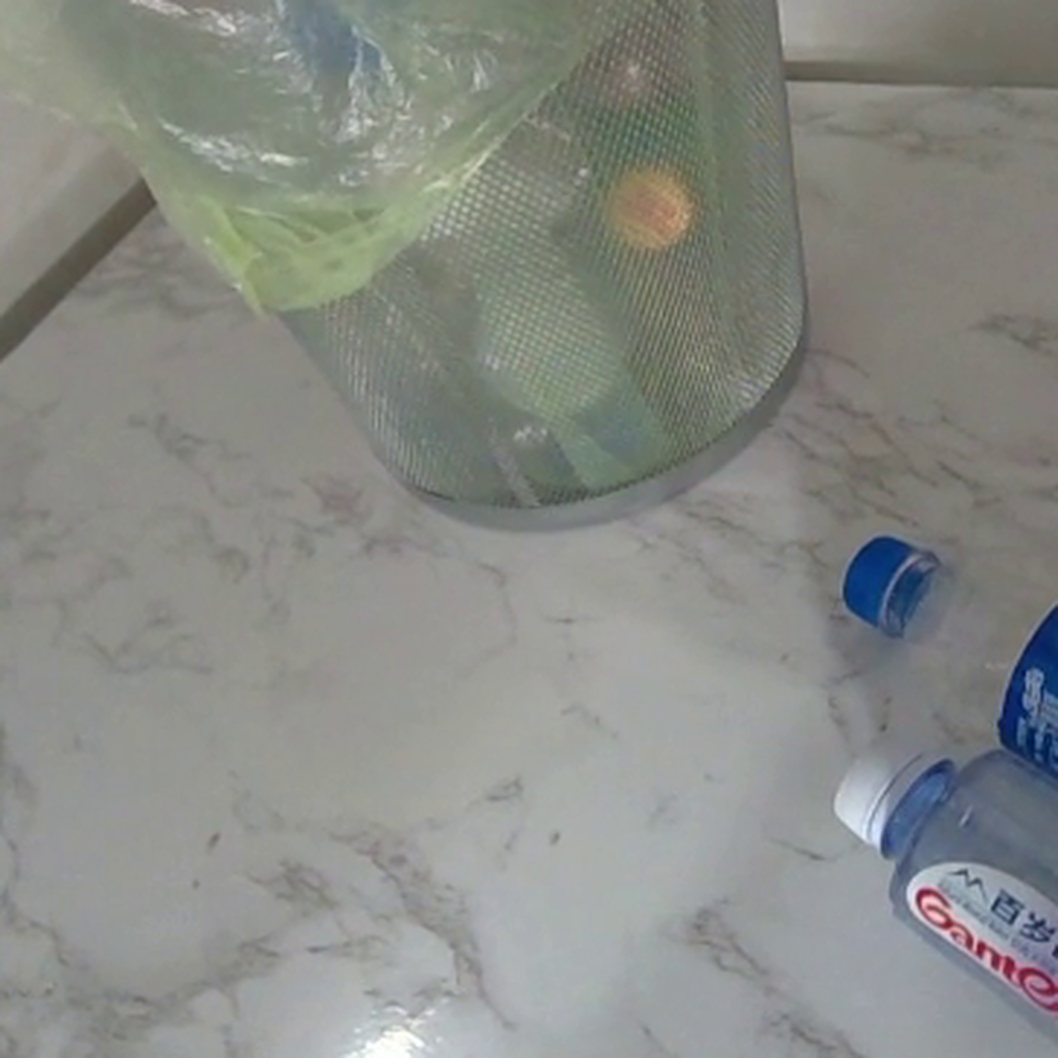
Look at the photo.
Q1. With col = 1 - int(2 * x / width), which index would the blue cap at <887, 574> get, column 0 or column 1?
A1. column 0

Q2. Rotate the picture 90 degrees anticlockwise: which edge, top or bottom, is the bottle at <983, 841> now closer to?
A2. top

